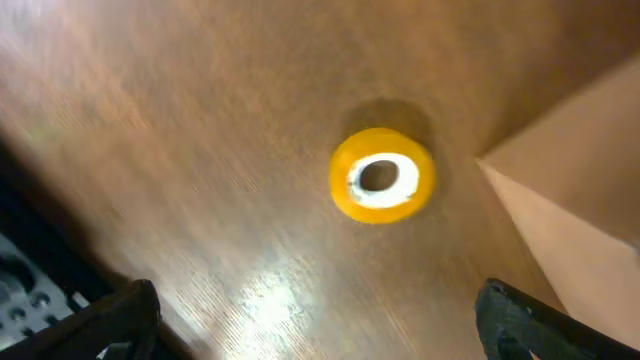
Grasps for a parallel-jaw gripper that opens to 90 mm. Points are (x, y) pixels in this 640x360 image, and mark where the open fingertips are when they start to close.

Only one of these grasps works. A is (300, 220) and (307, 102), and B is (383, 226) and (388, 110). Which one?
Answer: B

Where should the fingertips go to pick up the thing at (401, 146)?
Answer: [[371, 235], [387, 100]]

